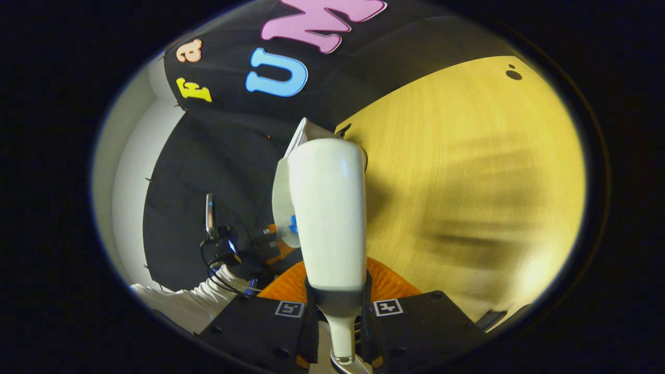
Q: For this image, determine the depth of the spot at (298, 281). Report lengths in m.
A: 0.098 m
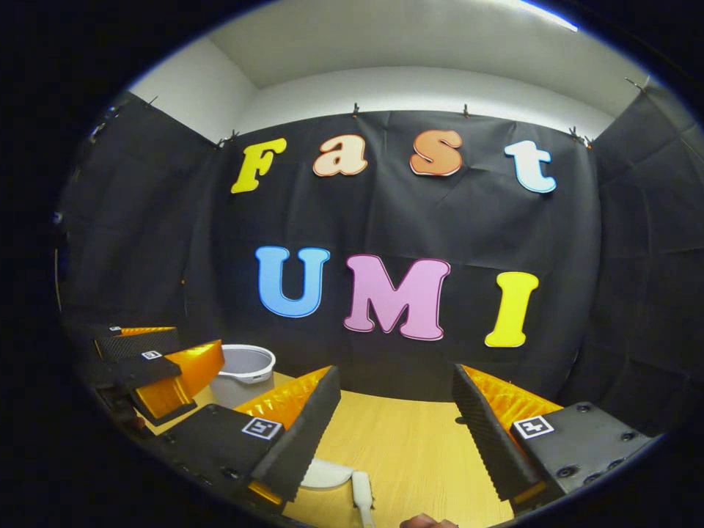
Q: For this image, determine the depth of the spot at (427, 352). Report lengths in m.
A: 0.701 m
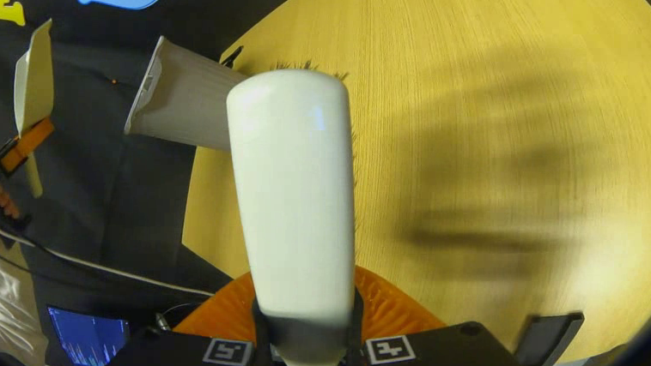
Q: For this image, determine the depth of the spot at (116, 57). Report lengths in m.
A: 0.798 m
